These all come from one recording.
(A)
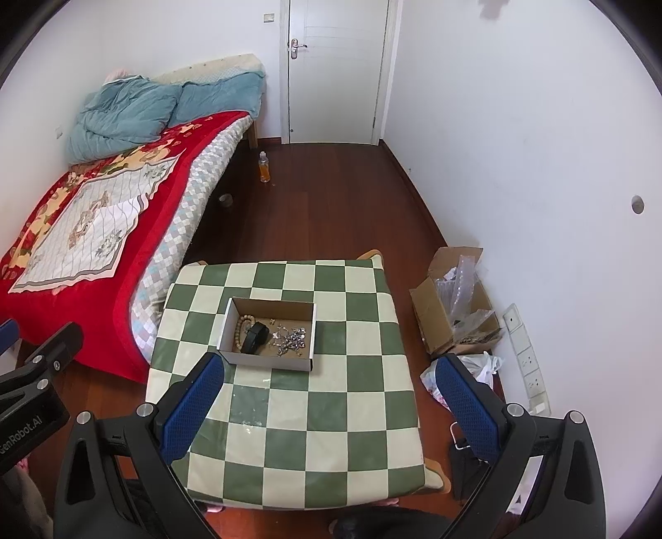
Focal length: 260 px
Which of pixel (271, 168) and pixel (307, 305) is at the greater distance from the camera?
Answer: Probably pixel (271, 168).
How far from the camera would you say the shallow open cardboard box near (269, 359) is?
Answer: It's roughly 43.1 cm from the lens.
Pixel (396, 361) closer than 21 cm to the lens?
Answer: no
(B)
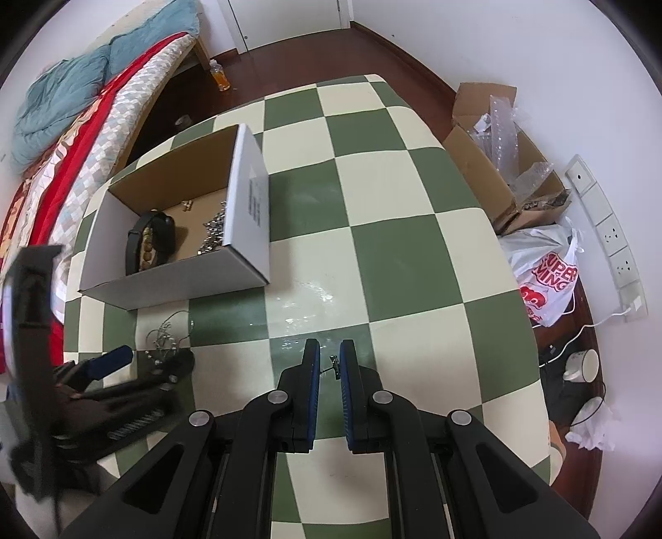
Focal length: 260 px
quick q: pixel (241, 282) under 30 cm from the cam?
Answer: yes
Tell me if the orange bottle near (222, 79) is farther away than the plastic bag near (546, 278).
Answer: yes
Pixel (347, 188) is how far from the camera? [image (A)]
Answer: Roughly 163.3 cm from the viewpoint.
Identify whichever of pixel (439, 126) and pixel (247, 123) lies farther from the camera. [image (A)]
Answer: It's pixel (247, 123).
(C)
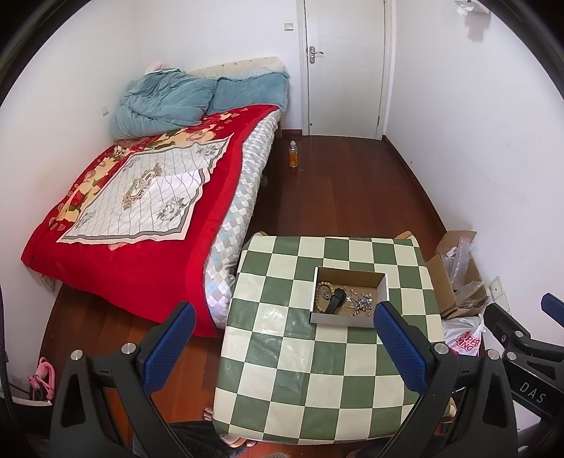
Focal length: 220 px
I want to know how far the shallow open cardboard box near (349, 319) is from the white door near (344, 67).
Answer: About 218.1 cm, straight-line.
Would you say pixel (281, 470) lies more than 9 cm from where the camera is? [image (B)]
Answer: yes
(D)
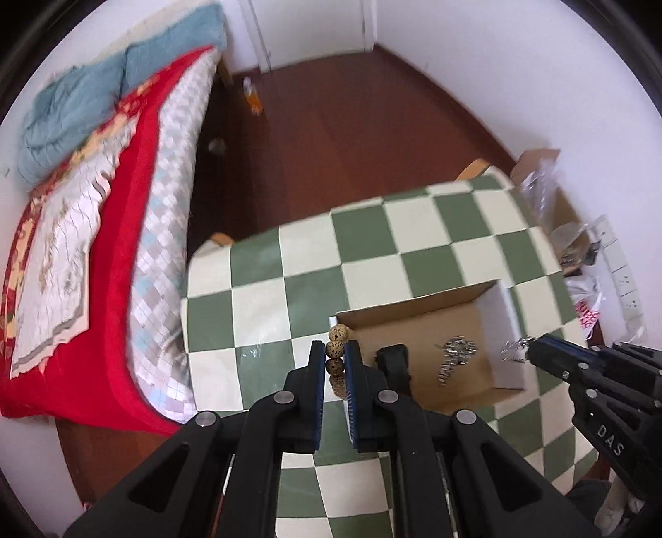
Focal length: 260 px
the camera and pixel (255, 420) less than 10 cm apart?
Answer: yes
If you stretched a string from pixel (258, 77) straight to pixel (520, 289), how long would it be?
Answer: Approximately 201.6 cm.
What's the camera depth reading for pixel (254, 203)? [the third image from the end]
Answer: The depth is 17.6 cm.
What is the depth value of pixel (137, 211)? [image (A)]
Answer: Pixel (137, 211) sits about 67.4 cm away.
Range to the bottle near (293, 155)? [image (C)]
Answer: Roughly 164.1 cm from the viewpoint.
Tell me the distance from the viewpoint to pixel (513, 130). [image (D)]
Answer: Depth: 70.9 cm.
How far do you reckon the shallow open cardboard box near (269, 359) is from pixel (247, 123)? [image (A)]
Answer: Around 161.2 cm, point to point.
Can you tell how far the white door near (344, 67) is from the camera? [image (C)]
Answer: It's 153.3 cm away.
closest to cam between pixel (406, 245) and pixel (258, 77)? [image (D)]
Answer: That would be pixel (406, 245).
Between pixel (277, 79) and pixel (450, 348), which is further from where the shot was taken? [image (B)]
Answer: My answer is pixel (277, 79).
